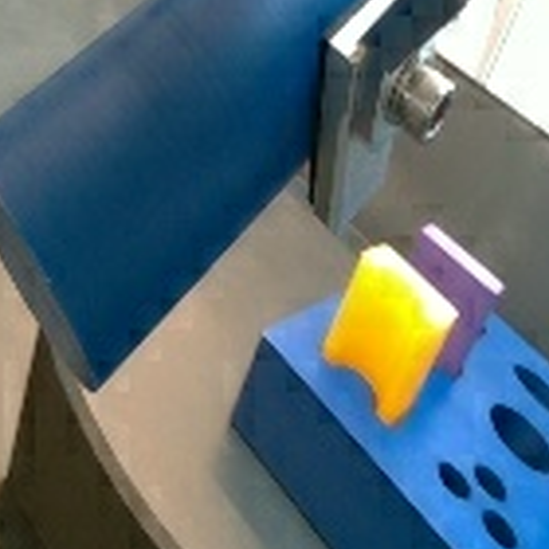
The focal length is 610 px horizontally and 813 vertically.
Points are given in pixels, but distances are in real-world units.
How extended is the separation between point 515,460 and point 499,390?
2.16 inches

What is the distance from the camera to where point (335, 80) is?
0.113 metres

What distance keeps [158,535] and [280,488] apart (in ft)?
0.445

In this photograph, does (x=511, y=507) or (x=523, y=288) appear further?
(x=523, y=288)

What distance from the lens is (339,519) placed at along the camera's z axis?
31.7 centimetres

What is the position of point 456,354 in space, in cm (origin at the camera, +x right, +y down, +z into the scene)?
(11.2, 3.7, 38.3)

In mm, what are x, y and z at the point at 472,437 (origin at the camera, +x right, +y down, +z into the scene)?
(111, 69, 354)

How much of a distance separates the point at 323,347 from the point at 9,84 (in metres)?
0.244

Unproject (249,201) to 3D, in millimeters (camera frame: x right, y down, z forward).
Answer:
(-5, -10, 114)

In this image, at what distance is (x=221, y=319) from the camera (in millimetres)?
416

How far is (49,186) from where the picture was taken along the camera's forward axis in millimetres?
94

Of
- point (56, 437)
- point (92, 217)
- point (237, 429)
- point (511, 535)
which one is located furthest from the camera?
point (237, 429)

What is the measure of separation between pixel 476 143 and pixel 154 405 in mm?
371

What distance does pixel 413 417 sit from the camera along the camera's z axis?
0.341 meters

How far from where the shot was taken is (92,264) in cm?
9.5

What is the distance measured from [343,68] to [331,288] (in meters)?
0.408

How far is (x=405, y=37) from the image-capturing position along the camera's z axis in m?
0.111

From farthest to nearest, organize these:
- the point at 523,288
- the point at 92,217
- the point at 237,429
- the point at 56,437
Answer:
the point at 523,288
the point at 237,429
the point at 56,437
the point at 92,217

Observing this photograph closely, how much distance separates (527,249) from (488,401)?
19.6 cm

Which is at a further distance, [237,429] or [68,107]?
[237,429]

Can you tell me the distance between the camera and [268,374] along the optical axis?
13.08 inches

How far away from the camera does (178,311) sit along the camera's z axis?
1.313ft

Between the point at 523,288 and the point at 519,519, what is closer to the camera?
the point at 519,519
